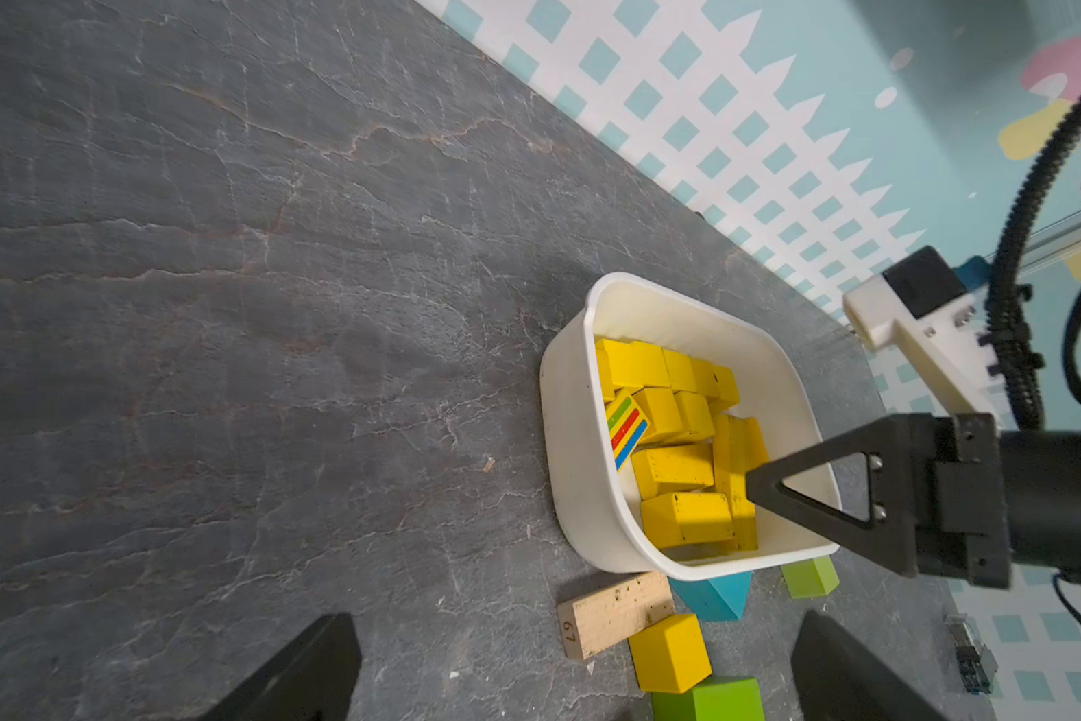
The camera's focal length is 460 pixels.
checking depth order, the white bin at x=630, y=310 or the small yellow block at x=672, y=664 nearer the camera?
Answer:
The small yellow block.
